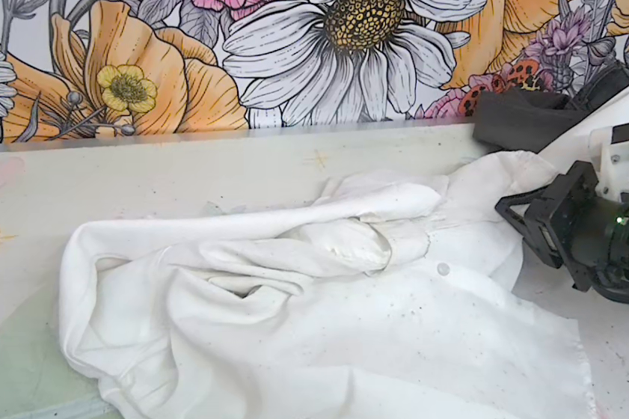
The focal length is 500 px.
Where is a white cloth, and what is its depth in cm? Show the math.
Location: (339, 314)
Opposite edges: (100, 391), (572, 320)
Apparent size = √((572 - 100)² + (391 - 320)²) = 477 px
Physical size ≈ 41.0 cm
Depth = focal length × physical size / apparent size = 500 × 41.0 / 477 = 43.0 cm
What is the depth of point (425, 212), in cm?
47.1
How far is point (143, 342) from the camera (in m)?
0.374
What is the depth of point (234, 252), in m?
0.399
